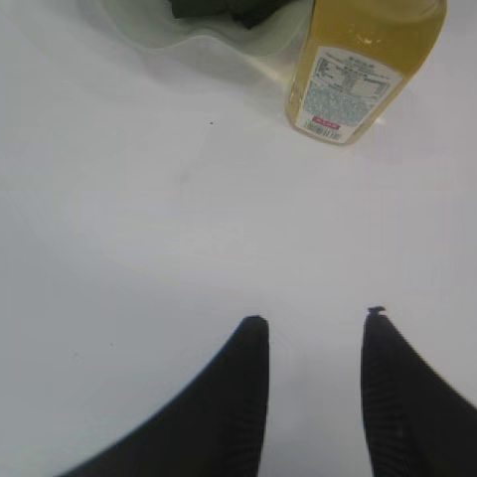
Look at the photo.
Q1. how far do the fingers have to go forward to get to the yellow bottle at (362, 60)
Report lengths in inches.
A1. About 5.5 inches, forward only.

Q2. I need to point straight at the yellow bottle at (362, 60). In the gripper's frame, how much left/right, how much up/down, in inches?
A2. Move 0.9 inches right and 2.4 inches up.

